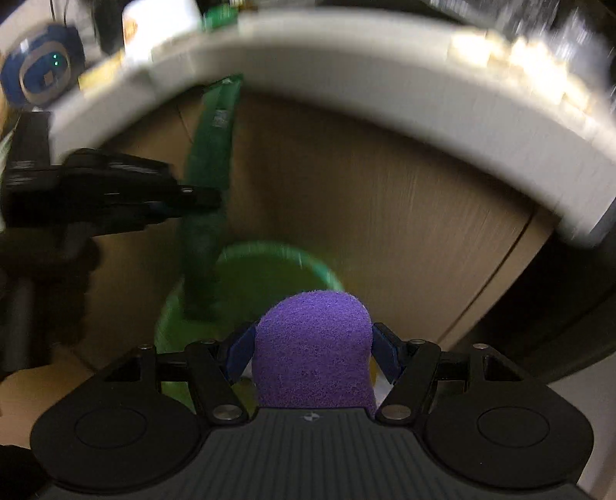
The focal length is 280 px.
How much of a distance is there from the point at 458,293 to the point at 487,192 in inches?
5.86

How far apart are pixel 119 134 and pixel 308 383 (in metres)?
0.339

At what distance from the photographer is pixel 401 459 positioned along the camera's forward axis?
41 mm

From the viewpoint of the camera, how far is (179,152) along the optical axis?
13.83 inches

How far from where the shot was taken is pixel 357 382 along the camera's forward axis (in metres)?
0.114

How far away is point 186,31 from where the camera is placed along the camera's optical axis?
280mm

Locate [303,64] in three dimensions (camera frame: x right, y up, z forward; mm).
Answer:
(-5, 161, 199)

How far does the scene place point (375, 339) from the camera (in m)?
0.126

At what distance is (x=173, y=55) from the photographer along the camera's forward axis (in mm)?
254

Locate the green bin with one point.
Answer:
[277,269]

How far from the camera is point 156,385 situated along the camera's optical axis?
0.209ft

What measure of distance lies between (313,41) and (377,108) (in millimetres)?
78

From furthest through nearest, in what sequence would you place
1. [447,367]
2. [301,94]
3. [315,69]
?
[301,94], [315,69], [447,367]

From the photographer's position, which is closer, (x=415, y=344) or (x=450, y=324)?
(x=415, y=344)

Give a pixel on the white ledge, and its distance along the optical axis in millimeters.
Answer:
(347, 89), 191 millimeters

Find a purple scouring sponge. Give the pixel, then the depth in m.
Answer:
(314, 346), 0.117 m

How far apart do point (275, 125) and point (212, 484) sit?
0.338m

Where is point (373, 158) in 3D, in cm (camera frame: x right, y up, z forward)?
(6.0, 9.4, 25.7)

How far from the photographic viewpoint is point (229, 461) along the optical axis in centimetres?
4.0

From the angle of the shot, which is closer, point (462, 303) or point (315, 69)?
point (315, 69)
